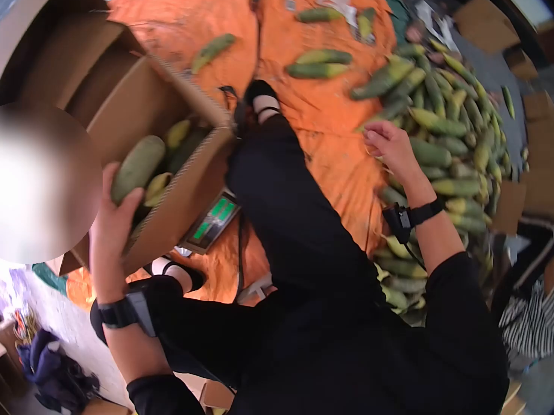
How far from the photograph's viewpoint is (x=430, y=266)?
0.315 m

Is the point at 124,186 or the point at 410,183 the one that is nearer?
the point at 124,186

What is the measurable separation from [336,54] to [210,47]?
1.469ft

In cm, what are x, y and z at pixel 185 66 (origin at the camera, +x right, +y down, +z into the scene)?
(-30.7, -49.1, 64.7)

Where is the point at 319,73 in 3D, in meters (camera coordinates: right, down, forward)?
(0.153, -0.455, 0.685)

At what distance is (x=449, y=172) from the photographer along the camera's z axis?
2.001 feet

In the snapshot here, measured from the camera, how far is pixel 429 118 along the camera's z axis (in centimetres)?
62.0

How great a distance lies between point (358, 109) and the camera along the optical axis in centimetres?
73.6

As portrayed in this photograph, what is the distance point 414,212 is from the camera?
338 millimetres

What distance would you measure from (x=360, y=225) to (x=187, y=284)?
1.879 feet

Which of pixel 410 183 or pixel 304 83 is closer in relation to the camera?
pixel 410 183

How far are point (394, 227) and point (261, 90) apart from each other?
1.884 ft

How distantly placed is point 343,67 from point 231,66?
0.398m

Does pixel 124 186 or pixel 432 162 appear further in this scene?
pixel 432 162

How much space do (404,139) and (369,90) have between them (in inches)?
17.76

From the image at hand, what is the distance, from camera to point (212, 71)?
0.656m

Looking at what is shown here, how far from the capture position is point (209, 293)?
0.695 meters

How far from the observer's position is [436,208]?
0.577 meters

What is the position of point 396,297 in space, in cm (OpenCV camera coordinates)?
(39.7, 28.9, 64.7)

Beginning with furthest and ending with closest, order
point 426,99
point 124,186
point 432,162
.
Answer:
point 426,99 → point 432,162 → point 124,186

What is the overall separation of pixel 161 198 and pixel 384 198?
690mm

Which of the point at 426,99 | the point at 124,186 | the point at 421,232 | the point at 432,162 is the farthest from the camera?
the point at 426,99

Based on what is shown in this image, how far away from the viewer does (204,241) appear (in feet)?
2.146
